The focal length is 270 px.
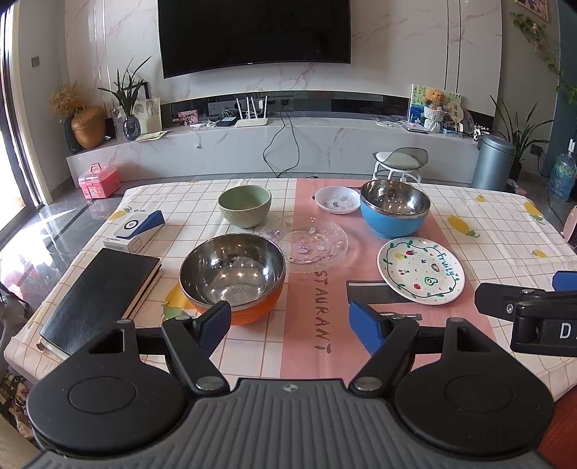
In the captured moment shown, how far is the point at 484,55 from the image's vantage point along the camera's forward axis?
112.4cm

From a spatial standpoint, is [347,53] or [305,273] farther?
[347,53]

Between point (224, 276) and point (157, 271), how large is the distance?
0.127m

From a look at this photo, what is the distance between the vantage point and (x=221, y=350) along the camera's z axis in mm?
286

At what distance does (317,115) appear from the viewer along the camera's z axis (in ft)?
5.191

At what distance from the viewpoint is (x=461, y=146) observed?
4.438 ft

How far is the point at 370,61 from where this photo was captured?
4.350 ft

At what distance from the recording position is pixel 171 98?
1542mm

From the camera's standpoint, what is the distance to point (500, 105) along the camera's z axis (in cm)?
129.2

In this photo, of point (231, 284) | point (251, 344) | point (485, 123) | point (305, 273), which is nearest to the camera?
point (251, 344)

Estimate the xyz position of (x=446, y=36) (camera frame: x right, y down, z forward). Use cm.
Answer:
(101.0, -131.0, 112.1)

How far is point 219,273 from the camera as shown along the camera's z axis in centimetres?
33.0

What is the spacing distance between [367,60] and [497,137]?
0.928 m

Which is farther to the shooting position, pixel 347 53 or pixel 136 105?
pixel 136 105

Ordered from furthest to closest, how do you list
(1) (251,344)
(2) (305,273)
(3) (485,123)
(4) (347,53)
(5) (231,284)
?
1. (3) (485,123)
2. (4) (347,53)
3. (2) (305,273)
4. (5) (231,284)
5. (1) (251,344)

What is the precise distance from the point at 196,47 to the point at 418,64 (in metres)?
1.377

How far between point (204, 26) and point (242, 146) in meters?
0.831

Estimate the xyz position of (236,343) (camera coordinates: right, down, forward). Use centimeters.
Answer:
(-6.2, 11.9, 29.3)

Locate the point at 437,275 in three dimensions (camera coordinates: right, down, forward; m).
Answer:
(0.220, 0.050, 0.356)

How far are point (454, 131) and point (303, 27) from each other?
1.127m

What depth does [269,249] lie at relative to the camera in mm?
331

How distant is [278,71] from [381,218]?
1457 mm
